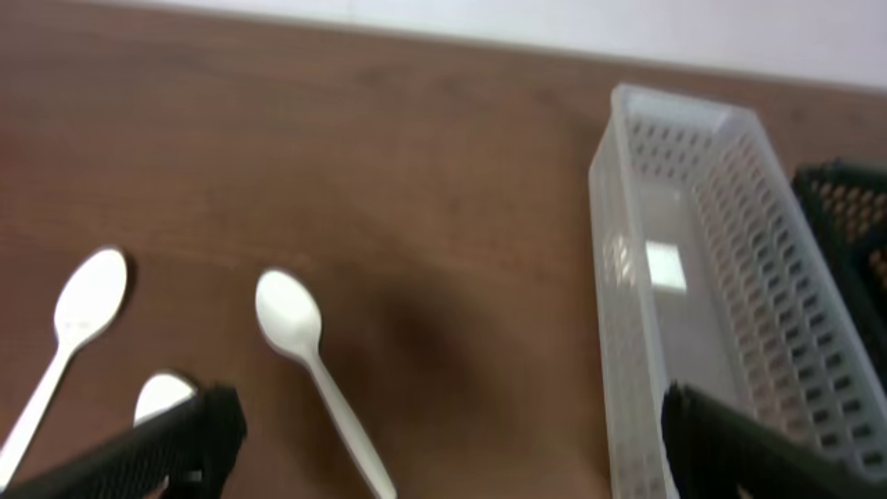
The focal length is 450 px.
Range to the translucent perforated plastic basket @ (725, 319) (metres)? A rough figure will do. The depth is 0.36 m.
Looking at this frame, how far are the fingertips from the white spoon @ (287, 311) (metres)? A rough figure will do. The fingertips are 0.24 m from the white spoon @ (287, 311).
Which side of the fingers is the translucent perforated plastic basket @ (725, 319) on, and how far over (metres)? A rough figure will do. Around 0.23 m right.
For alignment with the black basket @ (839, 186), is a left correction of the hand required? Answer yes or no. No.
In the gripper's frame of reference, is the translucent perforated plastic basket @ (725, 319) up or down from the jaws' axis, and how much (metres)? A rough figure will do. The TCP, moving up or down in the end effector's frame to center on the translucent perforated plastic basket @ (725, 319), needs to go 0.14 m down.
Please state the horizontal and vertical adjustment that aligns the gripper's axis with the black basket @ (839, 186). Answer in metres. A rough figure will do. To line the gripper up with the black basket @ (839, 186) in its own frame, it should move 0.33 m right and 0.04 m down.
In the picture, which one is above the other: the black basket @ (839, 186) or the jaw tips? In the picture, the black basket @ (839, 186) is above the jaw tips.
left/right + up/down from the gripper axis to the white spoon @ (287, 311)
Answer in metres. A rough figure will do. To center the white spoon @ (287, 311) on the tool axis, the gripper moves 0.11 m left and 0.10 m down.
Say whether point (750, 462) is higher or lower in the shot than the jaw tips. In the shot, point (750, 462) appears lower than the jaw tips.
